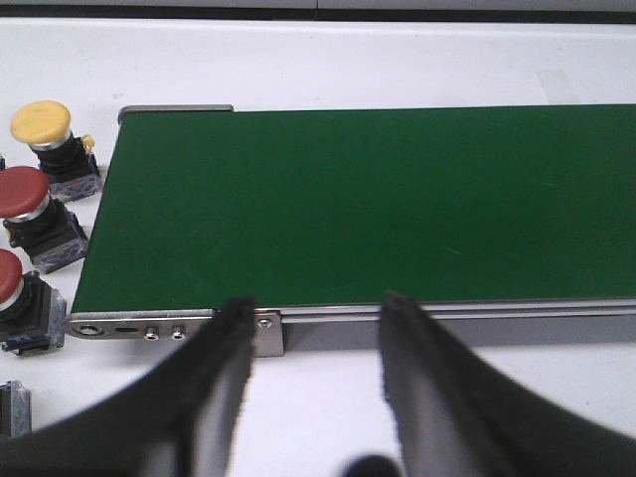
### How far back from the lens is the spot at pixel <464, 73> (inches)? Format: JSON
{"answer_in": 18.7}

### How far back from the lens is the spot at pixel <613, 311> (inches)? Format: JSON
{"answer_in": 11.0}

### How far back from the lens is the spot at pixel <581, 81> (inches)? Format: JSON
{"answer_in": 18.5}

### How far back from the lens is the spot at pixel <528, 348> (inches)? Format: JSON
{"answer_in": 12.8}

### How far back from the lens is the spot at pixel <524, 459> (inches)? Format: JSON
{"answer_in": 2.4}

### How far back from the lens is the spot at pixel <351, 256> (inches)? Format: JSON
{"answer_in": 11.0}

